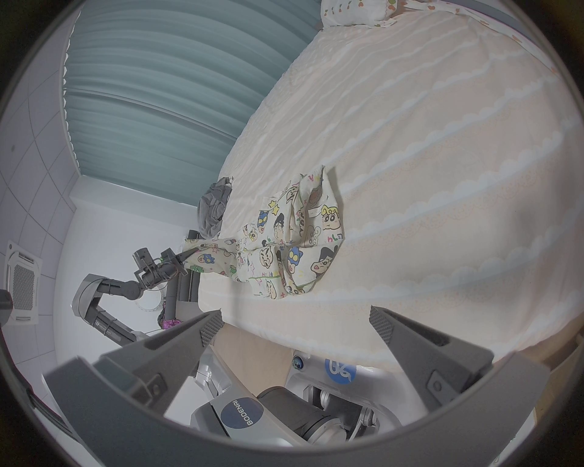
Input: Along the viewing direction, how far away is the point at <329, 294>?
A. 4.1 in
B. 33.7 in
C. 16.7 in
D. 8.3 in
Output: D
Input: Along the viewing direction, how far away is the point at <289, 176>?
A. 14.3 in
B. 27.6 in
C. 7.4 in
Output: A
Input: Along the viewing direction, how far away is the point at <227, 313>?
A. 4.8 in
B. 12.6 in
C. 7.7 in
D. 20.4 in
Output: D
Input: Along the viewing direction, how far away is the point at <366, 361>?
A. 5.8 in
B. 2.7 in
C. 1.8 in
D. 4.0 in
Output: A
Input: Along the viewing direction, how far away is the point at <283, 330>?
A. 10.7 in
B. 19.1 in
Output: A
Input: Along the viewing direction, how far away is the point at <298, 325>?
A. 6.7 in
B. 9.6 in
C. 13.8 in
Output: B
